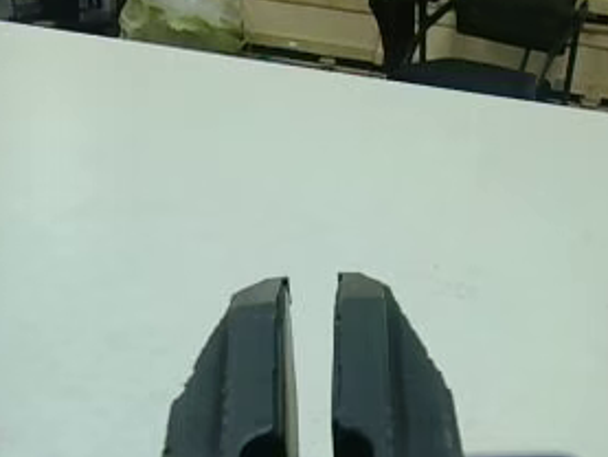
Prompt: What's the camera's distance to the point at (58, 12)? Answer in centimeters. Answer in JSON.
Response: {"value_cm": 408.8}

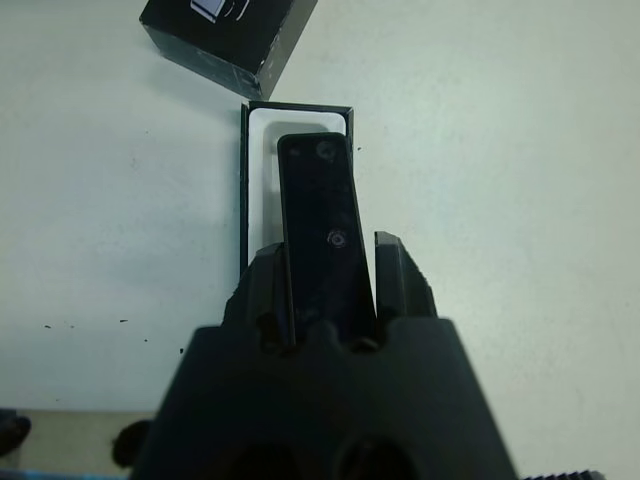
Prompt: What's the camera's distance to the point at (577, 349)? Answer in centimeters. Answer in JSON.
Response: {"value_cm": 17.7}

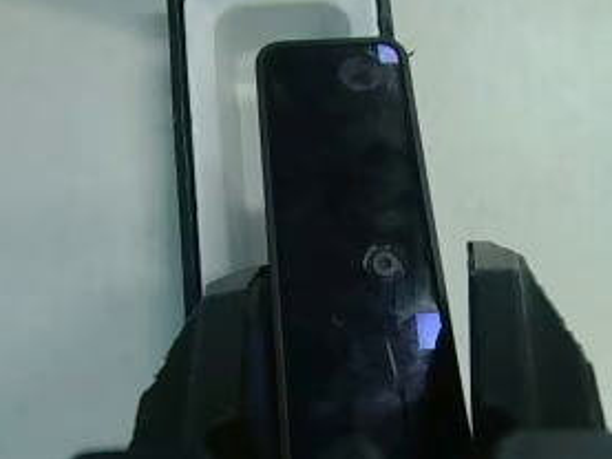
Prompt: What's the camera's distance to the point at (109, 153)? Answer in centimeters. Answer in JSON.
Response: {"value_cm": 17.3}

